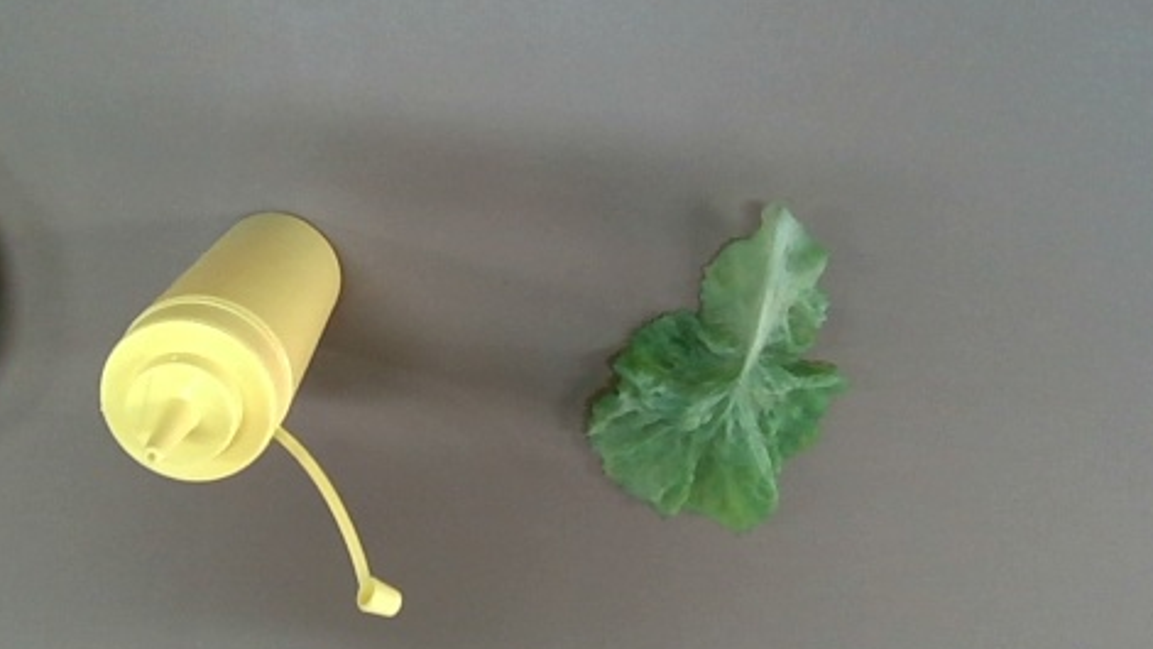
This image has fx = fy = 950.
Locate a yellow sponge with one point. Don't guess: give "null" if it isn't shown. null
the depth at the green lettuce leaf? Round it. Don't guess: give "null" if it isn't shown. Close to 0.47 m.
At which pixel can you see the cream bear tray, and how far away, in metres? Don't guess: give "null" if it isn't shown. null
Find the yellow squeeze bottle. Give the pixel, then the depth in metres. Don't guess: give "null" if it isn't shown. (221, 351), 0.32 m
